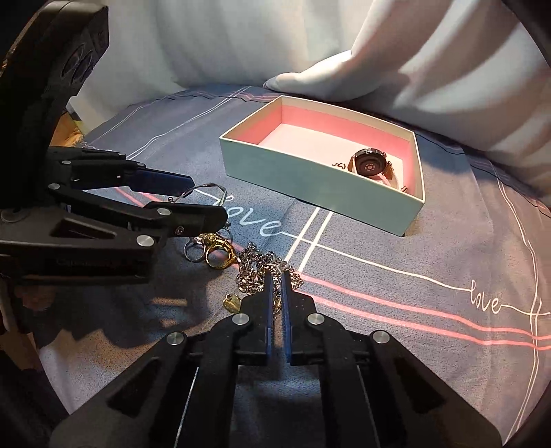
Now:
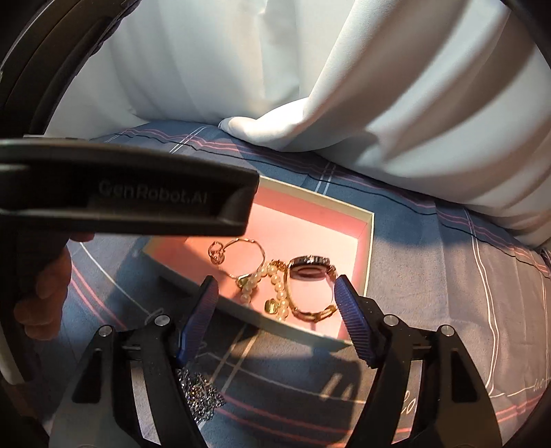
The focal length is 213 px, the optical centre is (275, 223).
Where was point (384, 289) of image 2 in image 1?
[432, 195]
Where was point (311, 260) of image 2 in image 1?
[370, 151]
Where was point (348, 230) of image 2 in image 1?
[395, 149]
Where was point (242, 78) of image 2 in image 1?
[288, 40]
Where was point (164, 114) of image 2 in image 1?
[207, 79]
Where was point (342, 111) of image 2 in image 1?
[380, 56]
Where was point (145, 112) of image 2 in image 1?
[187, 78]
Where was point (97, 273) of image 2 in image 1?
hidden
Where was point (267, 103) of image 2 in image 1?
[310, 62]
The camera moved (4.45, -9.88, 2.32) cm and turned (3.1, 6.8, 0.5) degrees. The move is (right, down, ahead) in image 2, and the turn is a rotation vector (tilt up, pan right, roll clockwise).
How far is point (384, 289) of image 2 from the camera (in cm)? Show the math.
Match in image 1: (432, 195)
Lens distortion: too large to triangulate
Estimated depth ≈ 20.5 cm
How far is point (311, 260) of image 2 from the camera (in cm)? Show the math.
Match in image 1: (370, 151)
Lens distortion: too large to triangulate
Estimated depth ≈ 18.9 cm
